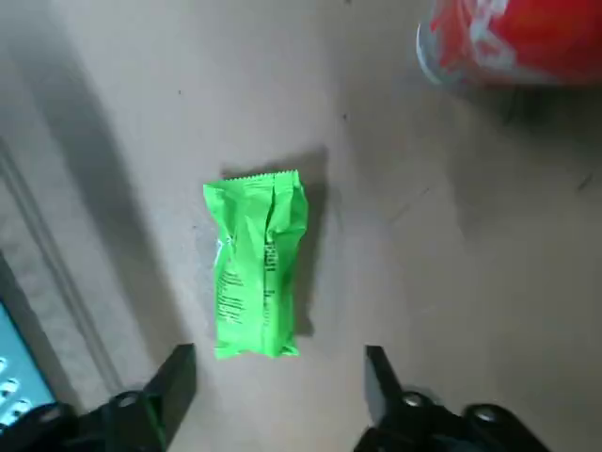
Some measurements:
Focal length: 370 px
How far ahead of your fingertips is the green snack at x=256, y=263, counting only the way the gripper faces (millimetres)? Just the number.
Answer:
46
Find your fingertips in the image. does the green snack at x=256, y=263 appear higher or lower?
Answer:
higher
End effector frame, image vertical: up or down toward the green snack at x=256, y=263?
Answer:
up
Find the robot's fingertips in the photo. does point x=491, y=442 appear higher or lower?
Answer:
lower
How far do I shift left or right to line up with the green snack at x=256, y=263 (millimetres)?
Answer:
17 to the left
